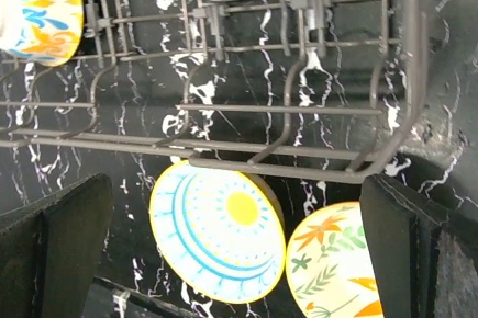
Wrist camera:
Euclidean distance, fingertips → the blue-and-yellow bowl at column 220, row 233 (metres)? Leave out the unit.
0.245
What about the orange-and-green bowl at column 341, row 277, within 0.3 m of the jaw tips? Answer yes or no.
Yes
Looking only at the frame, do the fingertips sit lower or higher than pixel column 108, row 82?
Lower
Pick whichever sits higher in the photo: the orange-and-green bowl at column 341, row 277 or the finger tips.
The finger tips
